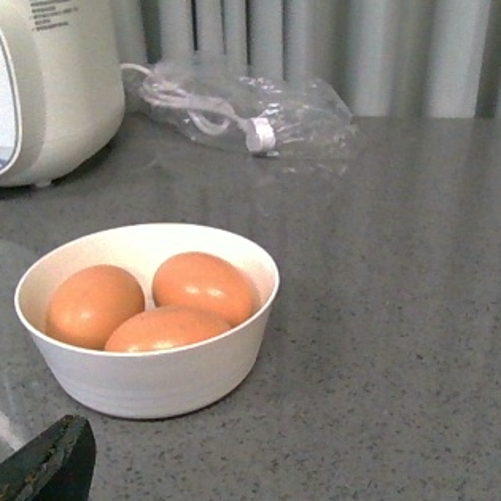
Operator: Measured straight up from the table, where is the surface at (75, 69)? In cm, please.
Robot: 9.4 centimeters
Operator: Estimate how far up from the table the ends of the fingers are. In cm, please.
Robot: 12.1 centimeters
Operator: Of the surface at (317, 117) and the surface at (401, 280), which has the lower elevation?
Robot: the surface at (401, 280)
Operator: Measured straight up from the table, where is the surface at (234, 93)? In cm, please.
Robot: 4.2 centimeters
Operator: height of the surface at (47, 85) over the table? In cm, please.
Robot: 8.7 centimeters
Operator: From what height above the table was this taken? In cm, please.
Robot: 19.2 centimeters
